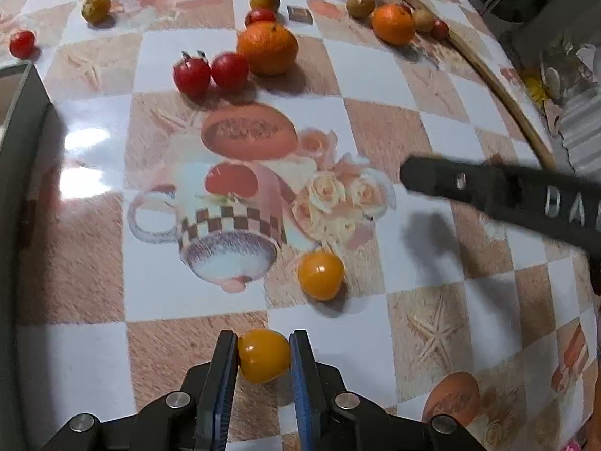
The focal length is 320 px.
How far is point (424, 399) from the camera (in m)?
0.15
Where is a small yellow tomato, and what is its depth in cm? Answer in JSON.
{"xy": [261, 348], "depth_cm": 11.5}
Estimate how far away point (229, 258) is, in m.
0.15
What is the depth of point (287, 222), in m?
0.16
